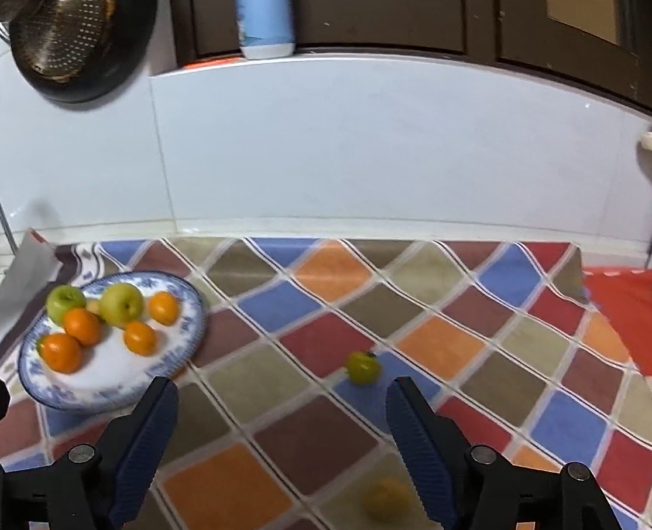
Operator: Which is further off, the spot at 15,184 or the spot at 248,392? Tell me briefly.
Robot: The spot at 15,184 is further.
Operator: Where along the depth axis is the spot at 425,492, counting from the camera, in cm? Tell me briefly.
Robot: Looks like 7.5 cm.
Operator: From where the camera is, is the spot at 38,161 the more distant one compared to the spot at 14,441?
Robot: Yes
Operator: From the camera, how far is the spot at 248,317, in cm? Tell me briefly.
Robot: Estimated at 35.8 cm.
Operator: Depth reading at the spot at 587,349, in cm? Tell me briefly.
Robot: Close to 30.6 cm.
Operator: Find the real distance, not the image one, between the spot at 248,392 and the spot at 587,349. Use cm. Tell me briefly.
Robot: approx 34.8 cm
